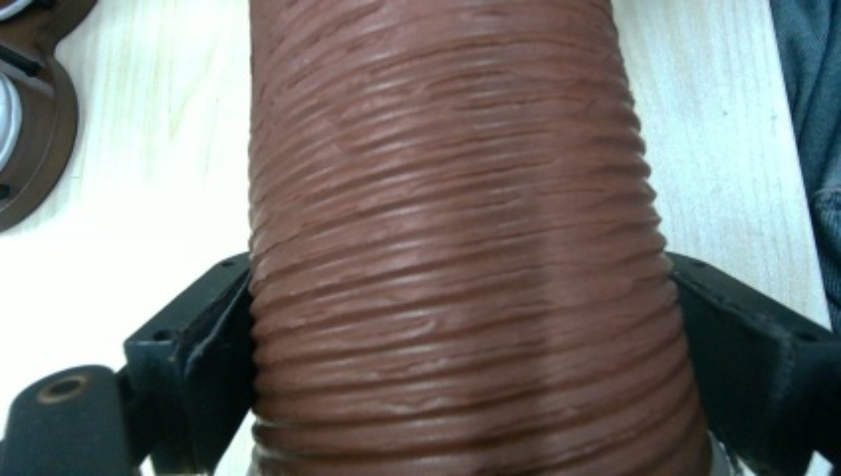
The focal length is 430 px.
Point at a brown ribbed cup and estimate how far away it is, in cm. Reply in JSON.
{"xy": [469, 326], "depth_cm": 5.2}
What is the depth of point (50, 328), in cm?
20.0
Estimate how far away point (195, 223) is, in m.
0.195
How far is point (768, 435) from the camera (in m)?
0.062
